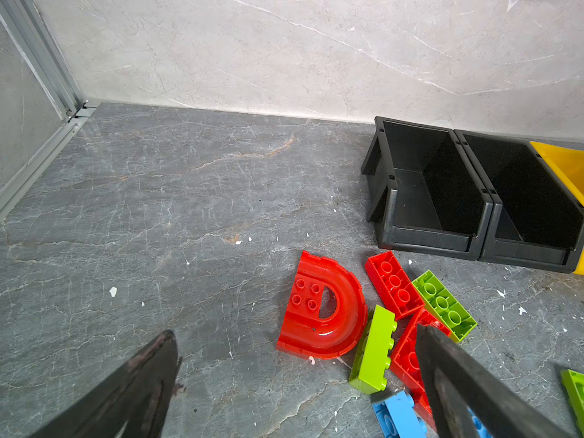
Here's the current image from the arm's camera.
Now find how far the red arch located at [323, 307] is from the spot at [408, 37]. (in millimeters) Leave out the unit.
447

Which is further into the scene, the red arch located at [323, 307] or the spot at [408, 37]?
spot at [408, 37]

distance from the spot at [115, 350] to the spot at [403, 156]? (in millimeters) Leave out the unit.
423

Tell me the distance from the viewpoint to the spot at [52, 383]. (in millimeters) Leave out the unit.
212

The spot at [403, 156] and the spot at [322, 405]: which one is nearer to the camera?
spot at [322, 405]

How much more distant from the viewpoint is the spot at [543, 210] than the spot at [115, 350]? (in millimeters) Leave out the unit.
90

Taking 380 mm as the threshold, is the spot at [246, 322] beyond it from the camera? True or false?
false

